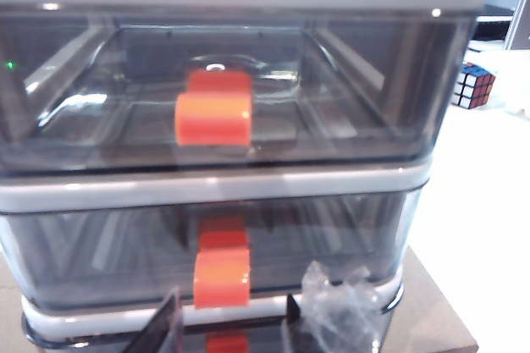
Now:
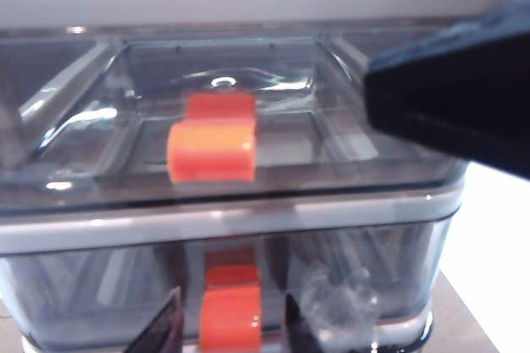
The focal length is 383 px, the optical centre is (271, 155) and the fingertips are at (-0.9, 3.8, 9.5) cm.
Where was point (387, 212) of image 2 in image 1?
[364, 182]
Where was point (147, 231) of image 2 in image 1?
[146, 194]
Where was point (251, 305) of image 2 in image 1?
[241, 265]
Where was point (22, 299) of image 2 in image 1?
[24, 258]
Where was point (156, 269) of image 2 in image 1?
[149, 234]
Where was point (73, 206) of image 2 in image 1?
[74, 170]
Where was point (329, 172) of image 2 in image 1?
[314, 147]
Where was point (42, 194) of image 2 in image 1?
[44, 159]
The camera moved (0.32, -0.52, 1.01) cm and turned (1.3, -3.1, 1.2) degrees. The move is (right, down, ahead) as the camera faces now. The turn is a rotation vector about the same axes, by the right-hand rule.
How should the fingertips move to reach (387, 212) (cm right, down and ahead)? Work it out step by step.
Same point in image 1: (364, 182)
Lens distortion: small
Corrected for the turn = (364, 182) rotated by (-1.3, 3.1, -1.2) degrees = (387, 189)
Shift in y = 189 - 212 = -23 px
Pixels from centre = 189 - 155 = 34 px
Depth = (focal length · move down - pixels from centre · move ahead) / shift = (383 · (-0.52) - 34 · 1.01) / (-23) = (-199.16 - 34.34) / (-23) = -233.5 / (-23) = 10.2 cm
Right of the camera = (x - centre x) · depth / focal length = (387 - 271) · 10.2 / 383 = 3.1 cm
Down from the camera = (y - centre y) · depth / focal length = (212 - 155) · 10.2 / 383 = 1.5 cm
From the fingertips = (right, down, depth) - fingertips = (3.1, 1.5, 10.2) - (-0.9, 3.8, 9.5) = (4.0, -2.3, 0.7) cm
Would the fingertips close on that exact spot? no
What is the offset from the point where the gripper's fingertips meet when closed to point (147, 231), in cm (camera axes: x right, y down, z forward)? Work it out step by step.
Same point in image 1: (146, 194)
Lens distortion: small
Corrected for the turn = (146, 194) rotated by (-1.3, 3.1, -1.2) degrees = (169, 204)
Shift in y = 204 - 231 = -27 px
Pixels from centre = 204 - 155 = 49 px
Depth = (focal length · move down - pixels from centre · move ahead) / shift = (383 · (-0.52) - 49 · 1.01) / (-27) = (-199.16 - 49.49) / (-27) = -248.65 / (-27) = 9.2 cm
Right of the camera = (x - centre x) · depth / focal length = (147 - 271) · 9.2 / 383 = -3.0 cm
Down from the camera = (y - centre y) · depth / focal length = (231 - 155) · 9.2 / 383 = 1.8 cm
From the fingertips = (right, down, depth) - fingertips = (-3.0, 1.8, 9.2) - (-0.9, 3.8, 9.5) = (-2.1, -2.0, -0.3) cm
Would the fingertips close on that exact spot? no
